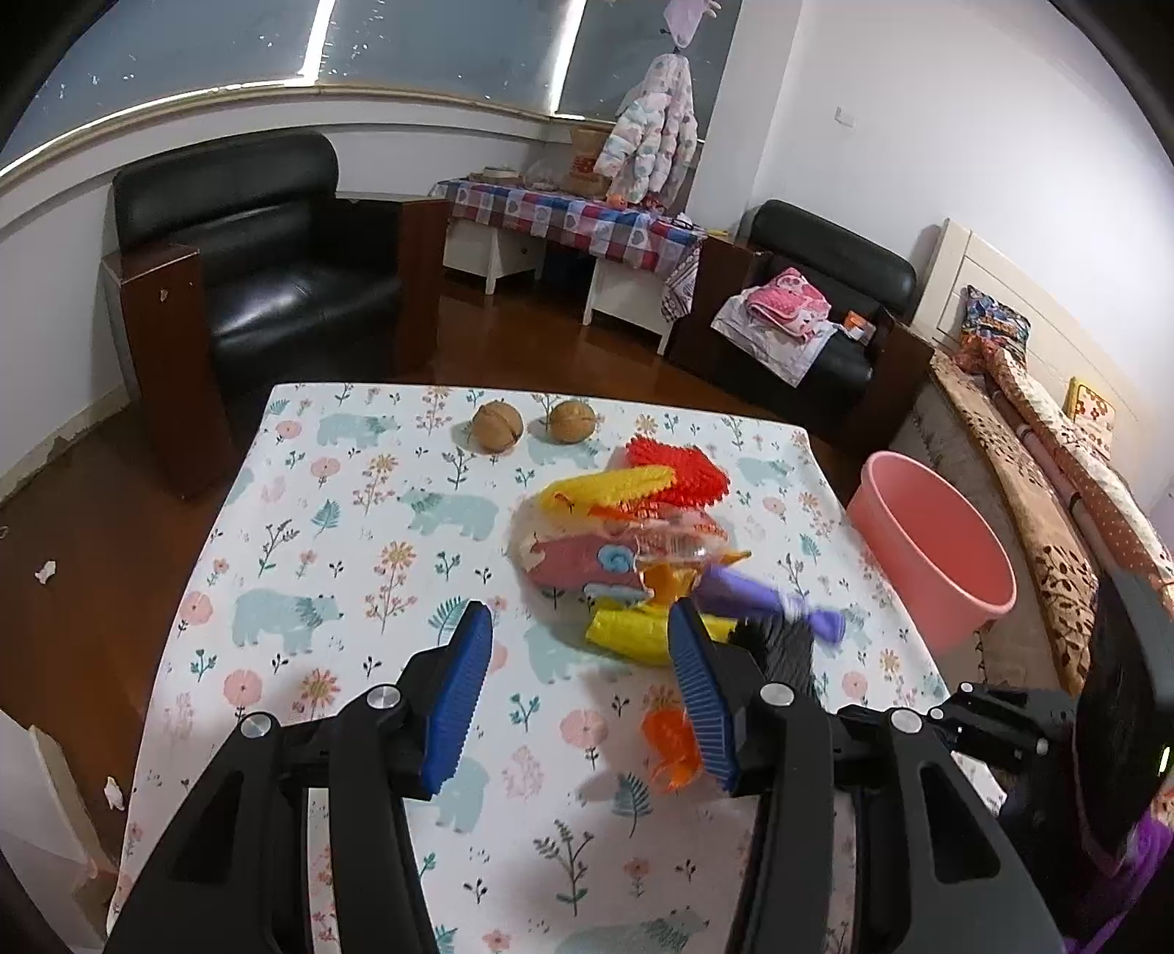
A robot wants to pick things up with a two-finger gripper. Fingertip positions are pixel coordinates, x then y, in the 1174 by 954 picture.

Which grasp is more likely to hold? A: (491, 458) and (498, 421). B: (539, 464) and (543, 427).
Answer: A

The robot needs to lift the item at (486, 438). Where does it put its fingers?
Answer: [[462, 434], [528, 443]]

